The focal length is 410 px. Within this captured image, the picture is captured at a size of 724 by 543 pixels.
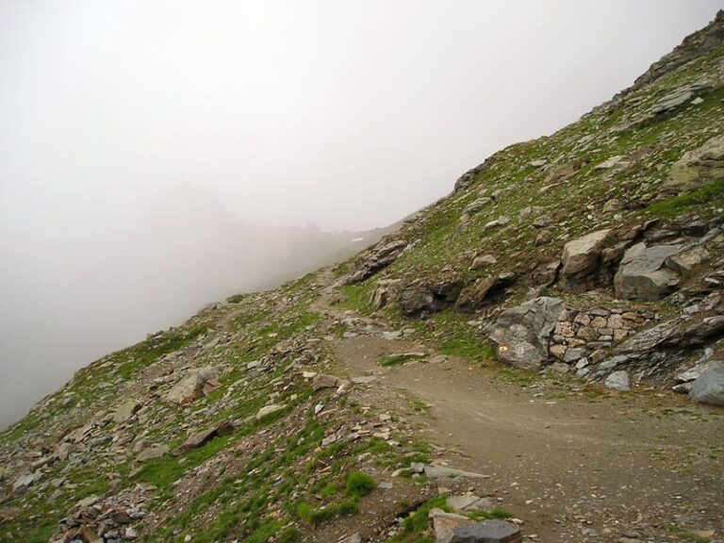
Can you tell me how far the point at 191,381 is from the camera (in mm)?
37125

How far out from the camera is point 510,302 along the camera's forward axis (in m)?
29.2

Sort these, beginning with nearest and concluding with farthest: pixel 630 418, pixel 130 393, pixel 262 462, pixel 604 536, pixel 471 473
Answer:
pixel 604 536 < pixel 471 473 < pixel 630 418 < pixel 262 462 < pixel 130 393

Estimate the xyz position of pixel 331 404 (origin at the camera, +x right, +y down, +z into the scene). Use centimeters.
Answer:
(-159, 692, 2131)

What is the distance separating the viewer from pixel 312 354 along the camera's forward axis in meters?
32.2

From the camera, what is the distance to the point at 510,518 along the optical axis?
392 inches

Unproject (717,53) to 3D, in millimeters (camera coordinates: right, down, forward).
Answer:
(43255, -26526, 49969)

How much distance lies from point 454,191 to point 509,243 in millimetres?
40912

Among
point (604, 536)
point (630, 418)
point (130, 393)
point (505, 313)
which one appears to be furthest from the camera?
point (130, 393)

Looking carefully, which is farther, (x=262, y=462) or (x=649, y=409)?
(x=262, y=462)

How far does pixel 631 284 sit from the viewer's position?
74.4ft

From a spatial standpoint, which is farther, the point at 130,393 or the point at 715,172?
the point at 130,393

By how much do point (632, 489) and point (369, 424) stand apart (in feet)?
31.7

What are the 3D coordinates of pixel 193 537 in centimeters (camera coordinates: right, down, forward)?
(-659, 1043, 1609)

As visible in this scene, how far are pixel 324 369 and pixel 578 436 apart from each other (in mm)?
17410

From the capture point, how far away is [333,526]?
1226 cm

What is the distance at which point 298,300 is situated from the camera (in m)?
60.7

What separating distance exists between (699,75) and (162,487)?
60.7 meters

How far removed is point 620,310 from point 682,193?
1109 cm

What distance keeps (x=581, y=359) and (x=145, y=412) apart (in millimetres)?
35122

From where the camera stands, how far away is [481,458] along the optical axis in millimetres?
14008

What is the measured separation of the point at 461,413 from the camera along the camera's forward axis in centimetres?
1900

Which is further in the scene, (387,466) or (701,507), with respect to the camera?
(387,466)
